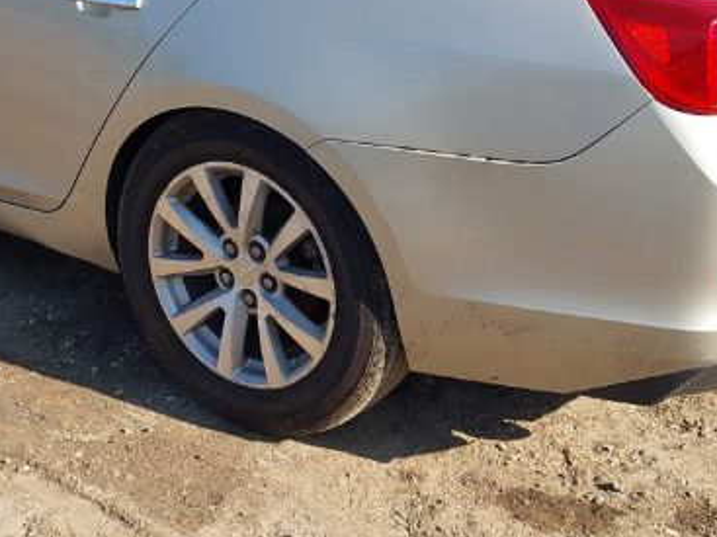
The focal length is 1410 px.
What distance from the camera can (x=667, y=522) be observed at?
10.5 feet

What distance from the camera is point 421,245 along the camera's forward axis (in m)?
2.96

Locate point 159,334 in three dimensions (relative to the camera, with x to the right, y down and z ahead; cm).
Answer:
(-50, 17, 351)

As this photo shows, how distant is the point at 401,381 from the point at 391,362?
0.85ft

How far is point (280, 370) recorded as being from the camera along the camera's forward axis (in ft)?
10.9

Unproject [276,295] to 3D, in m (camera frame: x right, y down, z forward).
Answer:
(-0.19, 0.06, 3.27)

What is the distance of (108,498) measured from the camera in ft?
10.4

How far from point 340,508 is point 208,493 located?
0.30m

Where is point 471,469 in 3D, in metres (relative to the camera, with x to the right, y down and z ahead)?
(0.26, 0.47, 3.37)

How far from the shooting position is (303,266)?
3.24 meters

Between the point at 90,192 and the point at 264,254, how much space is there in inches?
21.5

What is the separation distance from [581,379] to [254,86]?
92 cm

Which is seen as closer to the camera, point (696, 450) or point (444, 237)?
point (444, 237)

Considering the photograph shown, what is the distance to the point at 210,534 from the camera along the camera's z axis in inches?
121

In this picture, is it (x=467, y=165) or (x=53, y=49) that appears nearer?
(x=467, y=165)

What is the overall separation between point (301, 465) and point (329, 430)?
0.12 m

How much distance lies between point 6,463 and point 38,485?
12cm

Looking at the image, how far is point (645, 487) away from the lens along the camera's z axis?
334 cm

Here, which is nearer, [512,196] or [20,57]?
[512,196]

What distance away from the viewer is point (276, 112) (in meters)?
3.00

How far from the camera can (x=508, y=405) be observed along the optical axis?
365 cm
